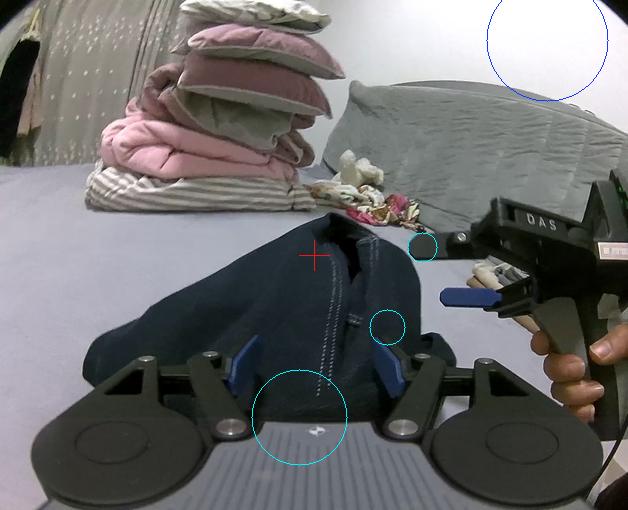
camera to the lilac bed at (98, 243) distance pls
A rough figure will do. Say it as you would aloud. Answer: Forty-three centimetres.
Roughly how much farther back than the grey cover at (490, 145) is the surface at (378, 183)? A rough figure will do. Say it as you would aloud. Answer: Thirty-six centimetres.
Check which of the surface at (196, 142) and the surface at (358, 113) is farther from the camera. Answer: The surface at (358, 113).
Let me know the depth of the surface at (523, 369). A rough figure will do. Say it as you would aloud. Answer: Thirty-six centimetres.
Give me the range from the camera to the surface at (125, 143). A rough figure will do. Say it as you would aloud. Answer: Fifty-five centimetres.
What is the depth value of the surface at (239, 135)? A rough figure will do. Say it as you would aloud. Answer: Seventy-two centimetres.
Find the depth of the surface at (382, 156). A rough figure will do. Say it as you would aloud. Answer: One hundred twenty-nine centimetres.
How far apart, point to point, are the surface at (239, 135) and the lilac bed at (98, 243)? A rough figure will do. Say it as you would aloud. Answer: Forty-seven centimetres.
